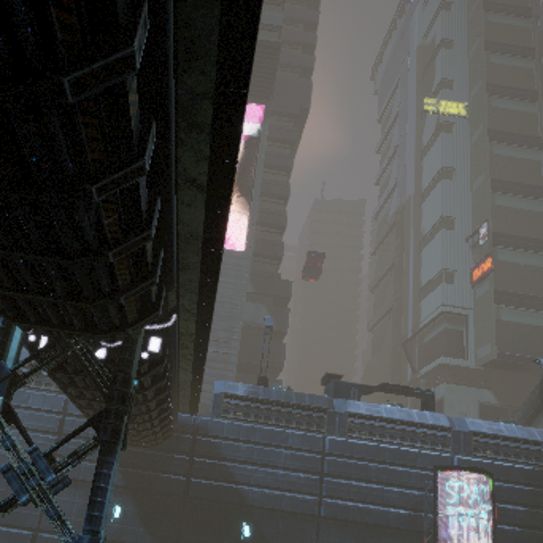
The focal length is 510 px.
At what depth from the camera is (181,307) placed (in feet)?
40.2

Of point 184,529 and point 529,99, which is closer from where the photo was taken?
point 184,529

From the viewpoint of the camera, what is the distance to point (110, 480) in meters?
8.73

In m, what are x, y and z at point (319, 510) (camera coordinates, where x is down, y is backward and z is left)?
(10.71, -21.61, -2.16)

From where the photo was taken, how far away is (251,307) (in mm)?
40923

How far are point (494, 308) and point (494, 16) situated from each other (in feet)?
118

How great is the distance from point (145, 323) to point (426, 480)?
1877cm

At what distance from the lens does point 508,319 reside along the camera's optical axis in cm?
4772

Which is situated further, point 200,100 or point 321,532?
point 321,532

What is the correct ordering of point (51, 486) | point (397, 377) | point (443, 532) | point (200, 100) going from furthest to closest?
point (397, 377)
point (443, 532)
point (51, 486)
point (200, 100)

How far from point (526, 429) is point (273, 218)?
26043 mm

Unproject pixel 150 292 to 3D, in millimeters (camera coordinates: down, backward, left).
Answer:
(399, -8492, 2082)

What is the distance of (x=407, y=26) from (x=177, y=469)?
7815cm

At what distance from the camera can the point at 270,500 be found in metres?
21.1

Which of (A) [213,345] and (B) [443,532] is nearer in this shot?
(B) [443,532]

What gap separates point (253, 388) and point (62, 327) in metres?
16.8

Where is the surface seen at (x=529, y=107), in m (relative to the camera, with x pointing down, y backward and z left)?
(-16.03, -60.06, -26.02)

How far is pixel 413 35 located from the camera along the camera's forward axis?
7845 cm

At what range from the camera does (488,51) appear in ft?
206

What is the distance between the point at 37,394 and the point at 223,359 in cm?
1561

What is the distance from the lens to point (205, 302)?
39.0ft

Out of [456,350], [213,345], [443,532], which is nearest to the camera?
[443,532]

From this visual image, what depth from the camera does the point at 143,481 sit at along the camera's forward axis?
67.4 feet
